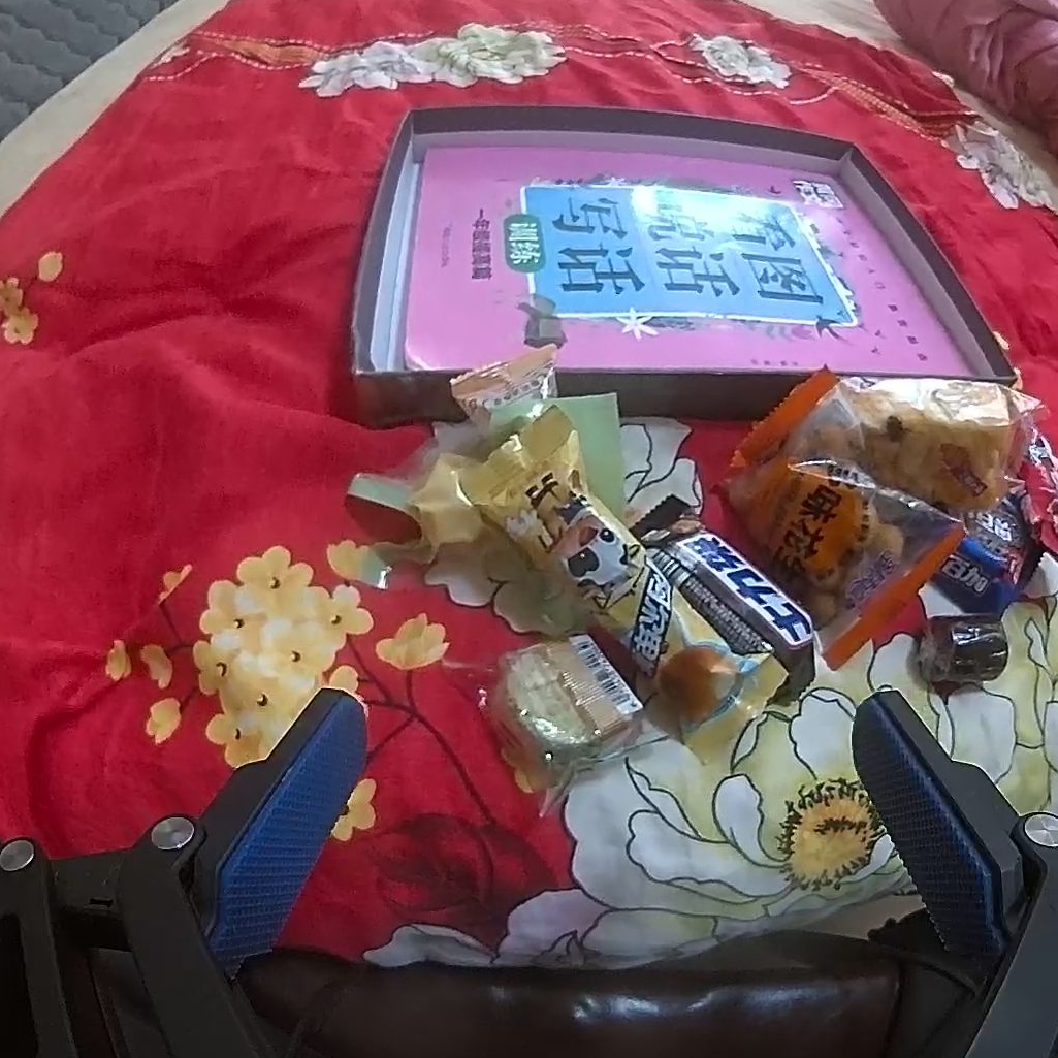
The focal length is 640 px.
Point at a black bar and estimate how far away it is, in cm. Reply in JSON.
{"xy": [733, 609], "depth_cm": 20.7}
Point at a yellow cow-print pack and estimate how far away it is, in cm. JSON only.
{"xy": [568, 537], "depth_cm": 18.8}
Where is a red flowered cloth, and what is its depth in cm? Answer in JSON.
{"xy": [165, 434], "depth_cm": 20.9}
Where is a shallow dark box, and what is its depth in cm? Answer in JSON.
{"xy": [382, 268], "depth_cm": 26.2}
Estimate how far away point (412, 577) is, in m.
0.21
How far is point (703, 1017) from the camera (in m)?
0.19
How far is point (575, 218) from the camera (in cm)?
31.7
